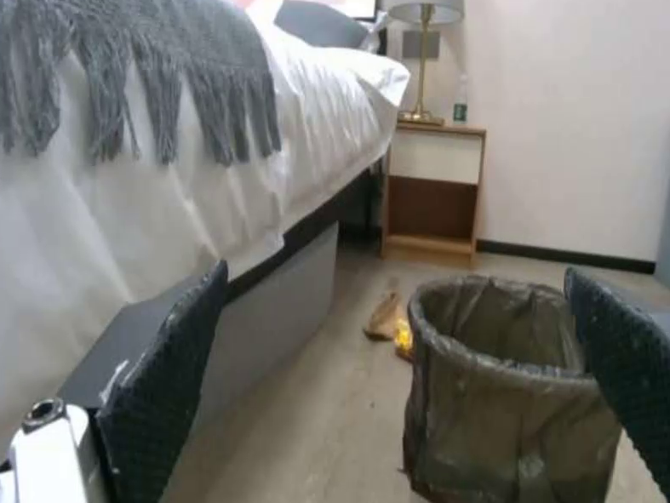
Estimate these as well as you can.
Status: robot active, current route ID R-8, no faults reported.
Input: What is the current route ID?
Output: R-8
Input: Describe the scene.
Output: A bed with white bedding and a gray fringed throw stands on the left, with a wooden nightstand holding a lamp and a bottle beyond it. A lined trash bin sits on the floor at the right, with some litter next to it. Two dark textured gripper fingers reach in from the sides.
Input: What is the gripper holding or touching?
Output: The gripper isn't clearly holding anything, though its right finger is at the rim of the trash bin.
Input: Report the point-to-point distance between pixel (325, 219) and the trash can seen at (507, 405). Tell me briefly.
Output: That's roughly 0.84 m.
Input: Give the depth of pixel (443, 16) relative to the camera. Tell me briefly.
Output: Roughly 1.68 m.
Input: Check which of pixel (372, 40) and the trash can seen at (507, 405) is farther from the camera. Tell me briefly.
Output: Pixel (372, 40) is further away.
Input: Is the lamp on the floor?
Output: No, it's on the nightstand.
